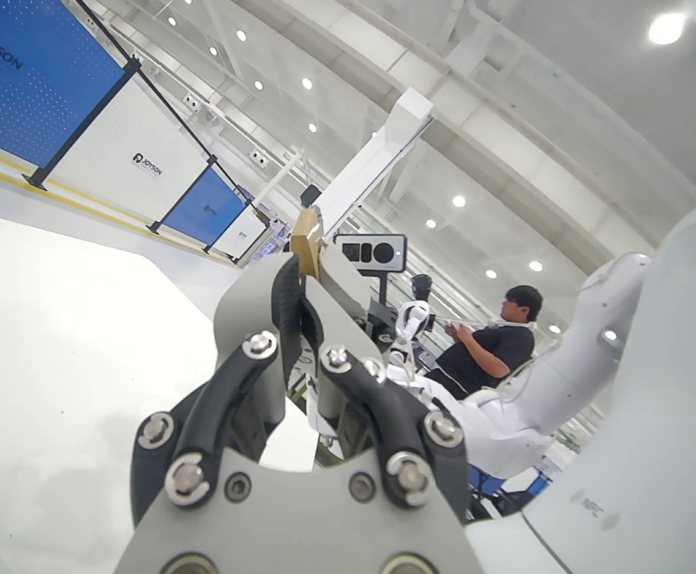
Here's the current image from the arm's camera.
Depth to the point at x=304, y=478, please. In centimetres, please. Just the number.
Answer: 6.4
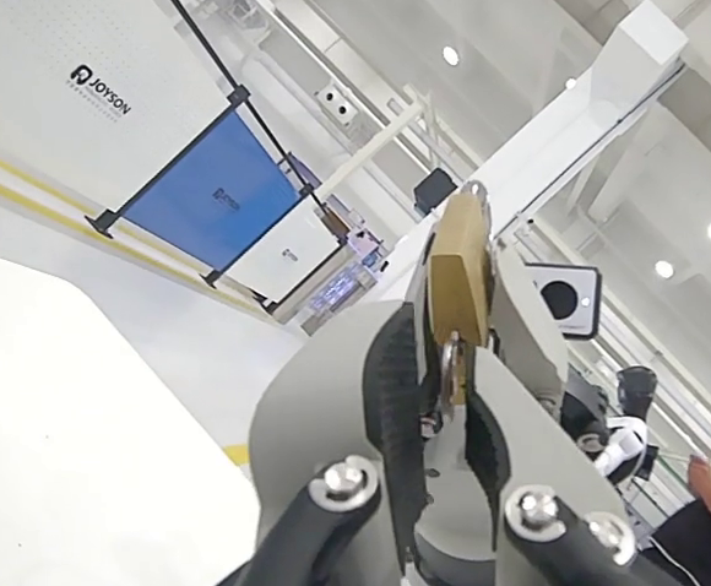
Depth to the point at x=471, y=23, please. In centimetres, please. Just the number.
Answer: 692.2
